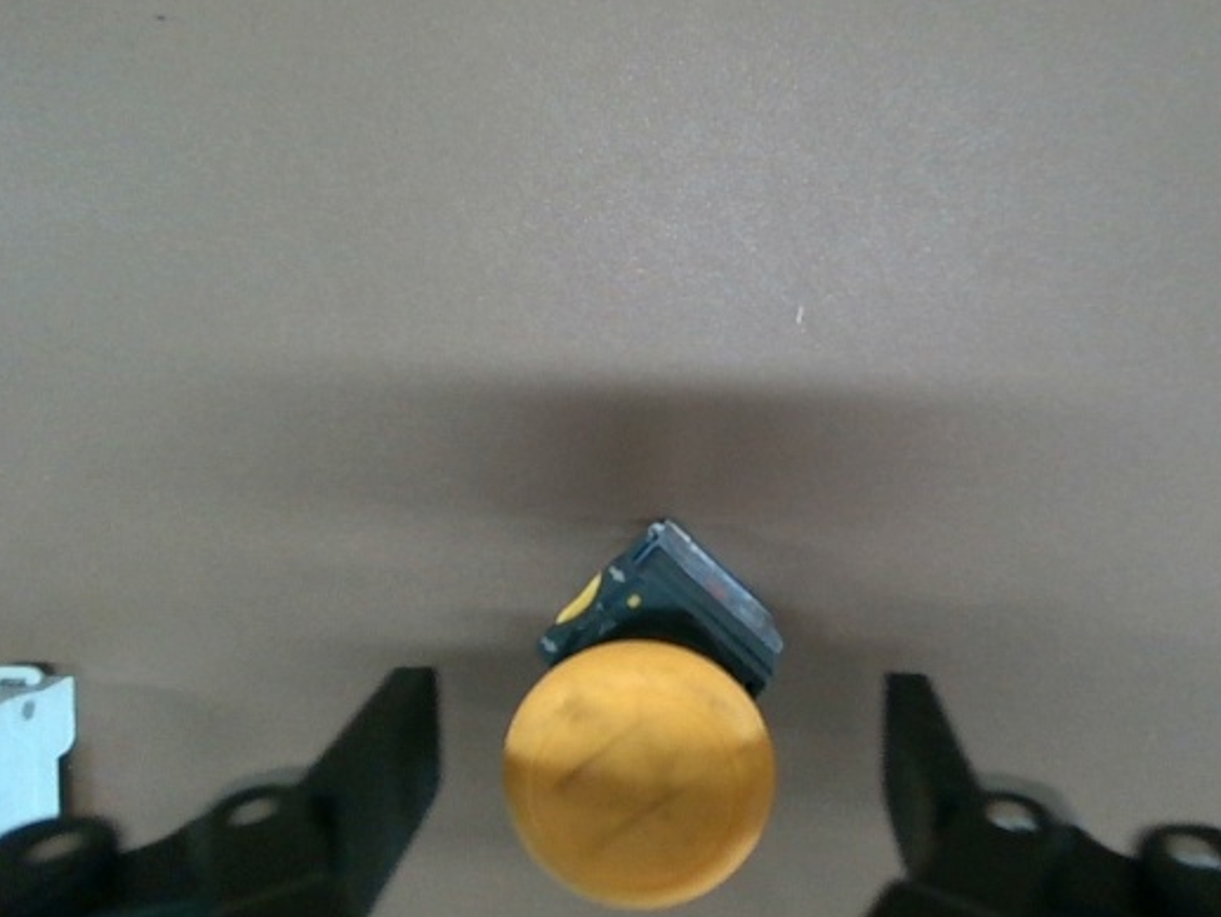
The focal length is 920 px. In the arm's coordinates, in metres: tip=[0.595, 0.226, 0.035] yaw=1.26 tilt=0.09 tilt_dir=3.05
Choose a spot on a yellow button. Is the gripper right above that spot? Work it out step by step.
Yellow button: at (639, 774)
Going straight down, the gripper lands at: (669, 708)
Offset right in the image ≈ -0.001 m
Offset up in the image ≈ 0.005 m, ignoring height (the point only appears below the landing spot because of the viewpoint)
Image right, in the arm's axes = (cos(yaw), sin(yaw)) = (cos(1.26), sin(1.26)) = (0.306, 0.952)
Image up, in the arm's axes = (-sin(yaw), cos(yaw)) = (-0.952, 0.306)
Move = offset right × image right + offset up × image up = -0.001 × (0.306, 0.952) + 0.005 × (-0.952, 0.306) = (-0.005, 0.001) m
New position = tip + move = (0.595, 0.226) + (-0.005, 0.001) = (0.590, 0.227) m
Length of the move = √((-0.005)² + 0.001²) = 0.005 m
Lined up (within 0.02 m)? 0.005 < 0.02, so yes
